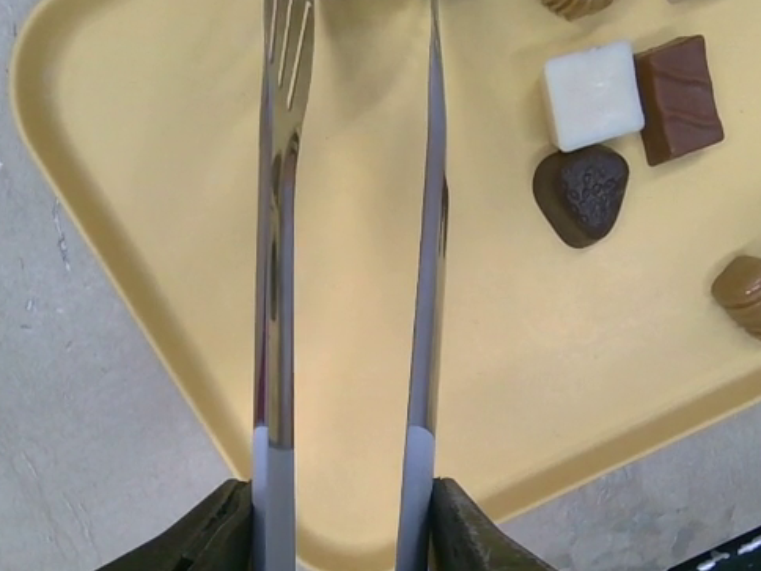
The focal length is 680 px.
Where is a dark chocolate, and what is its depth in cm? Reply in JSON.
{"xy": [579, 183], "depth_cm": 21.2}
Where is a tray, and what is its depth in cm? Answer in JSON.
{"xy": [598, 357], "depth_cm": 24.8}
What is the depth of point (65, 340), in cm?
23.7
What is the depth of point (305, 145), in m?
0.219
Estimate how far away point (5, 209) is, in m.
0.223
